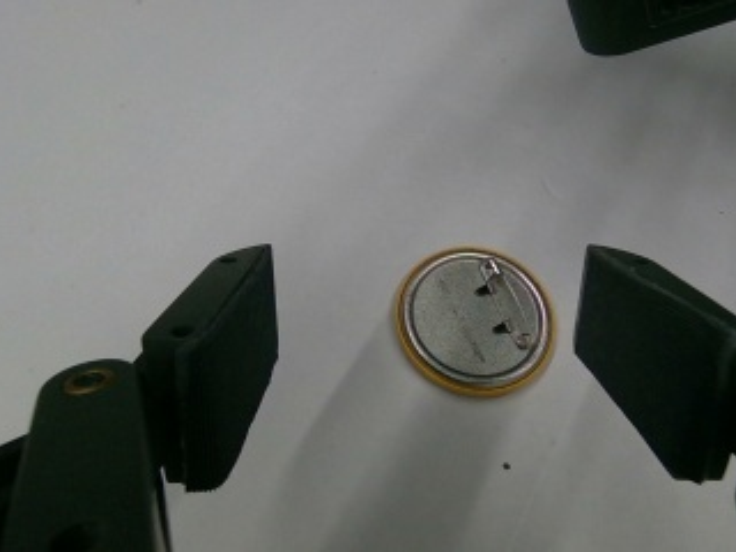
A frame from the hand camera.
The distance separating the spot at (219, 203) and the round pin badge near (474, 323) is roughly 8.7 centimeters.
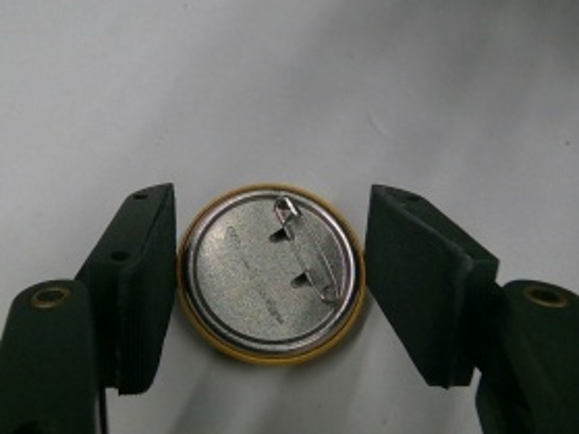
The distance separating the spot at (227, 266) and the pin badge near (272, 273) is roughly 1.1 centimeters.
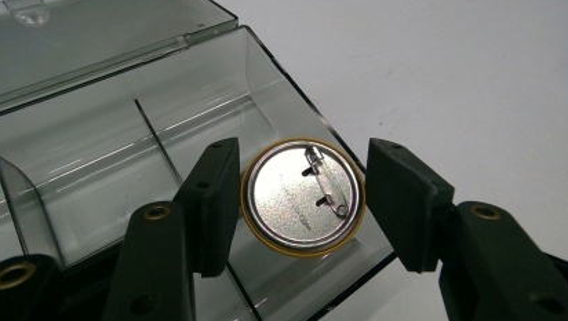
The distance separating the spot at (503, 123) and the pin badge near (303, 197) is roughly 16.8 centimeters.
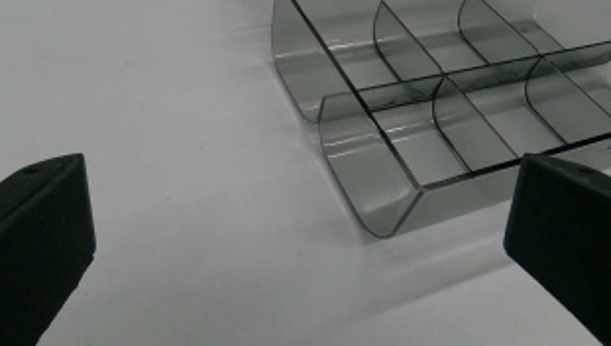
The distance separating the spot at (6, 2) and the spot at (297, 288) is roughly 22.3 centimeters.
